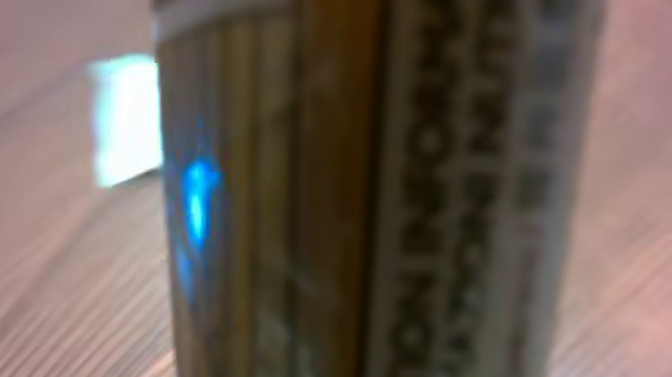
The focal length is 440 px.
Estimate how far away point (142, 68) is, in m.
0.330
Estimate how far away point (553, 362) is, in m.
0.319
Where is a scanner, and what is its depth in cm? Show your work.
Pixel: (126, 120)
Endpoints: (123, 54), (128, 180)
Apparent size = √((128 − 123)² + (180 − 54)²) = 126 px
Real size ≈ 9.5 cm
Depth = focal length × real size / apparent size = 440 × 9.5 / 126 = 33.2 cm
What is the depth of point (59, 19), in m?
0.332
